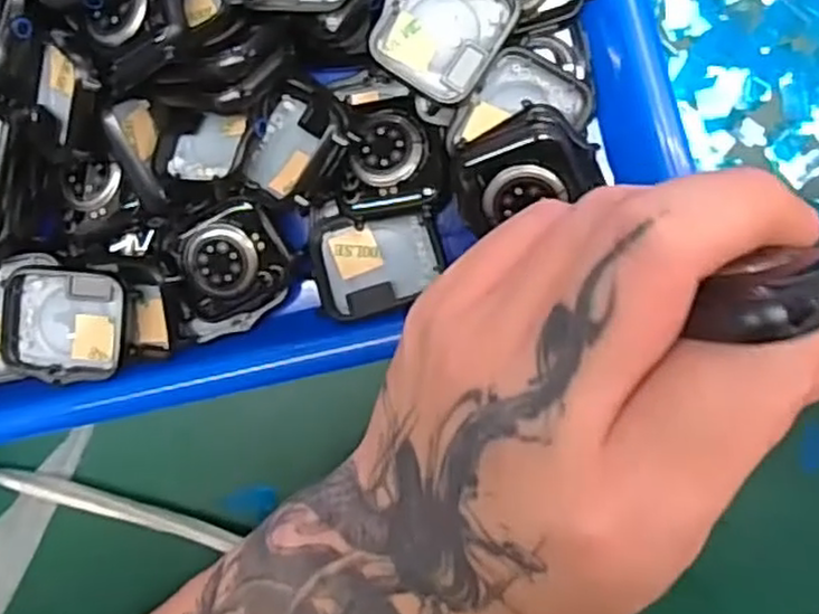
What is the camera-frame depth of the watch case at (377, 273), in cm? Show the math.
Edges: (313, 266), (444, 266)
Physical size across the view ≈ 4.4 cm
Apparent size = 444 - 313 = 131 px
Focal length ≈ 780 px
Distance from the camera = focal length · physical size / apparent size = 780 · 4.4 / 131 = 26.2 cm
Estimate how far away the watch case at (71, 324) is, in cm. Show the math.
Edges: (2, 324), (124, 324)
Physical size across the view ≈ 4.3 cm
Apparent size = 124 - 2 = 122 px
Distance from the camera = focal length · physical size / apparent size = 780 · 4.3 / 122 = 27.5 cm
